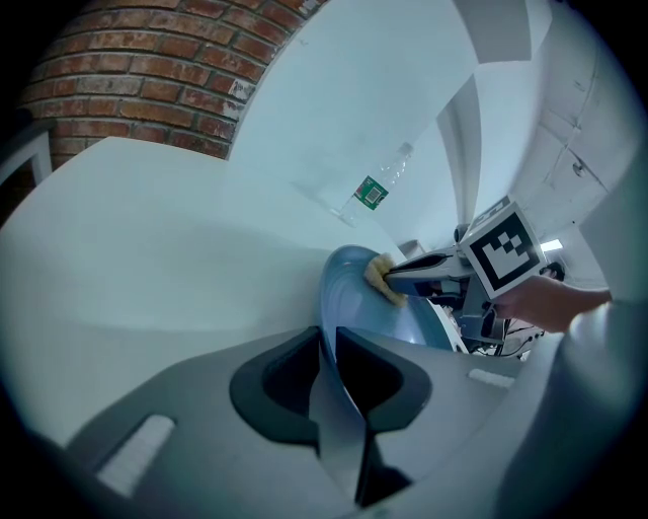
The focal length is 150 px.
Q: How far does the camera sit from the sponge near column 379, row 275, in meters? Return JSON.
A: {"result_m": 0.221}
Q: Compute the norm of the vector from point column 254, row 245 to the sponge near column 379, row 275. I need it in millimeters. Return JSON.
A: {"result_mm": 174}
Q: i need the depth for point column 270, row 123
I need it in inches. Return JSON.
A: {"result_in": 8.7}
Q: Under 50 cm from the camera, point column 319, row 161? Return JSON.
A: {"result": true}
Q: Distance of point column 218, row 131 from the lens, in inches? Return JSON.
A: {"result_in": 11.6}
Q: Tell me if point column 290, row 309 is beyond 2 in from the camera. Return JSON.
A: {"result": true}
